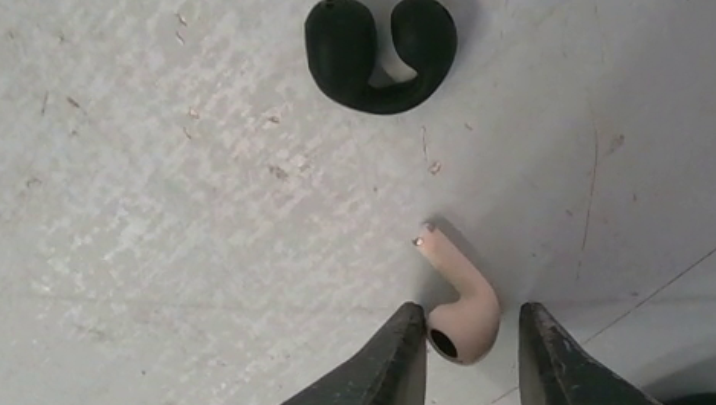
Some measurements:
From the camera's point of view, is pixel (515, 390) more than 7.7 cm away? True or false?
true
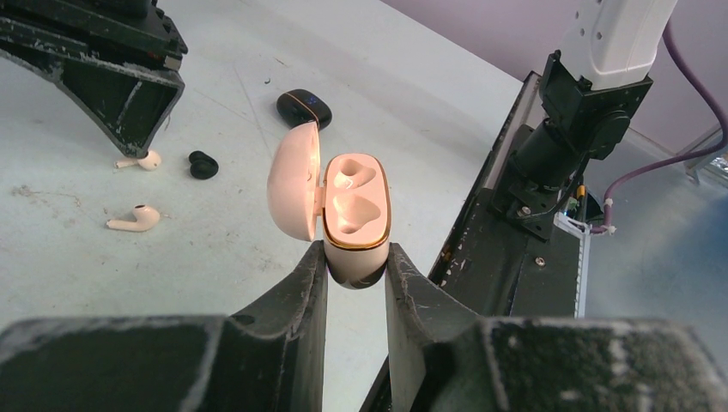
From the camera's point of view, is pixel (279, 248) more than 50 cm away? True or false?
false
